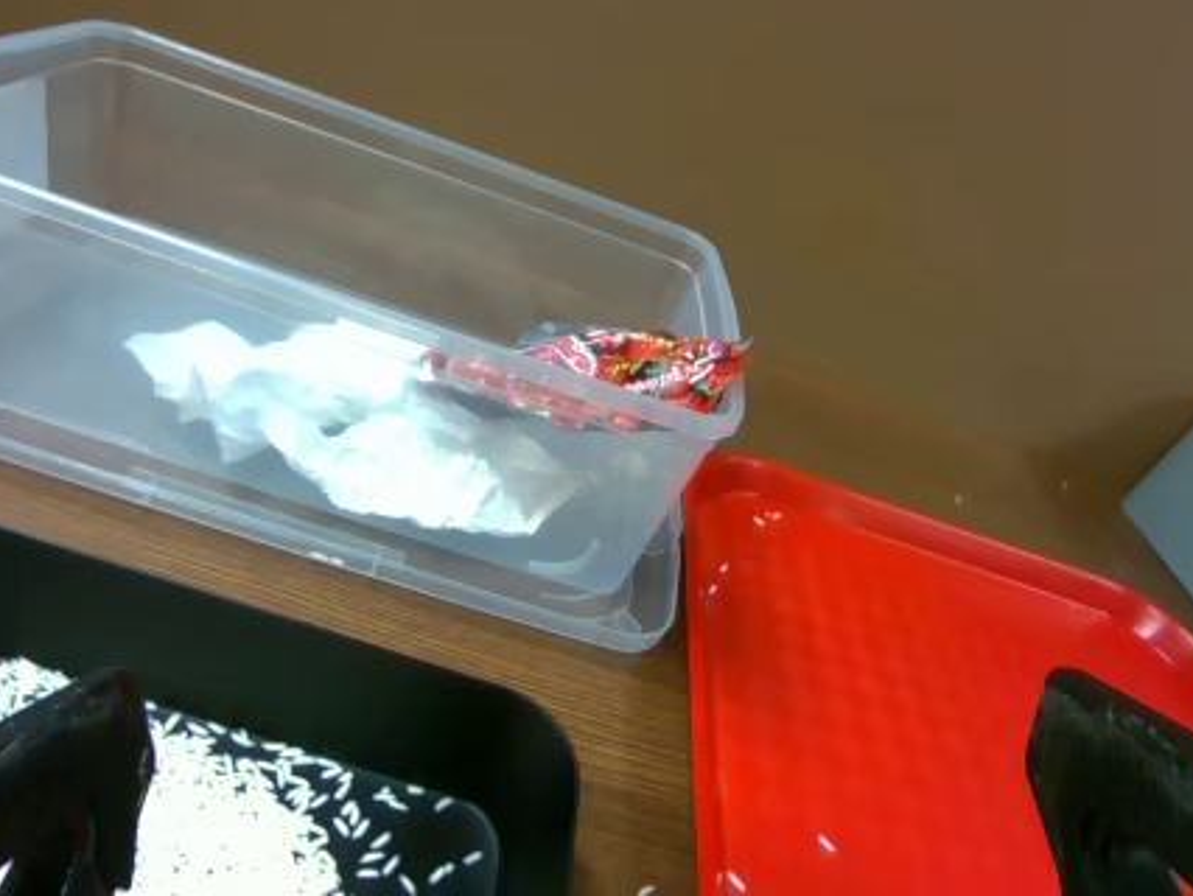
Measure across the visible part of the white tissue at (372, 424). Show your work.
Real size ≈ 15.0 cm
Edges: (158, 334), (558, 503)
Size in the image = √((558 - 158)² + (503 - 334)²) = 434 px
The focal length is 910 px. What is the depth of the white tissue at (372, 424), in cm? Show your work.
Distance from the camera = focal length × real size / size in the image = 910 × 15.0 / 434 = 31.5 cm
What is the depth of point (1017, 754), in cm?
37.6
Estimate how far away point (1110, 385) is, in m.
0.62
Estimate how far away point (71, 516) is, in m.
0.31
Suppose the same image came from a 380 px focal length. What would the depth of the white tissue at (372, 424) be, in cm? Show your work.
Distance from the camera = focal length × real size / size in the image = 380 × 15.0 / 434 = 13.1 cm
